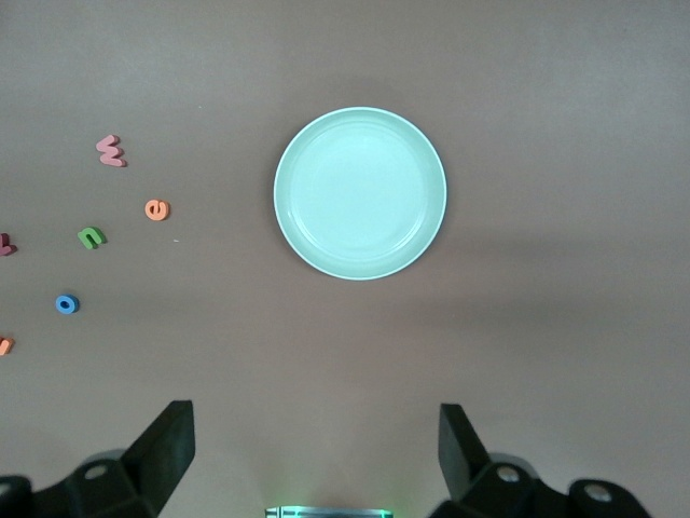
(1) hey which is further back, the spot at pixel x=539, y=409 or the spot at pixel x=139, y=141
Solution: The spot at pixel x=539, y=409
(2) Which has more distance from the camera: the spot at pixel x=280, y=67 or the spot at pixel x=519, y=393?
Solution: The spot at pixel x=519, y=393
(3) The spot at pixel x=8, y=304 is how far from the camera? (in cm)
Solution: 54.4 centimetres
(4) I need the depth offset of the spot at pixel x=372, y=500 relative to the spot at pixel x=361, y=183, please. (in cm)
Solution: 13.2 centimetres
(5) Estimate how far the spot at pixel x=539, y=409 lies from the spot at pixel x=8, y=304 in the physical scene. (in cm)
Solution: 73.1 centimetres
